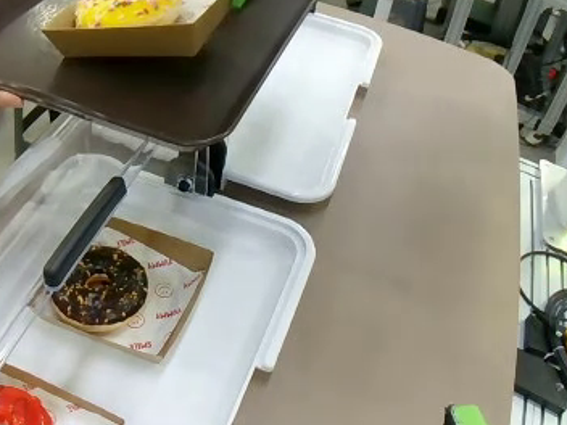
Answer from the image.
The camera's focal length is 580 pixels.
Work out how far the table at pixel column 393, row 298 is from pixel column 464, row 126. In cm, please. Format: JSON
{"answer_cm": 37.5}
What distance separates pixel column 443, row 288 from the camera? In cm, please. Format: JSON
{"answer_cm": 63.4}
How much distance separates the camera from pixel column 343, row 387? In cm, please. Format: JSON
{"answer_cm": 52.6}
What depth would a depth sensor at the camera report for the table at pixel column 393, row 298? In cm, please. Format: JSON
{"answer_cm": 61.0}
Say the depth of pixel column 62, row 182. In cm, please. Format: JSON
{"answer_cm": 59.6}
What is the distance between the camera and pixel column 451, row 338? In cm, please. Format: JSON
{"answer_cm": 58.8}
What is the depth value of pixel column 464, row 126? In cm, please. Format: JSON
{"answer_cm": 86.4}
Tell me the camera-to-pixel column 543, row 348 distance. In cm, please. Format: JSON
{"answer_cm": 76.7}
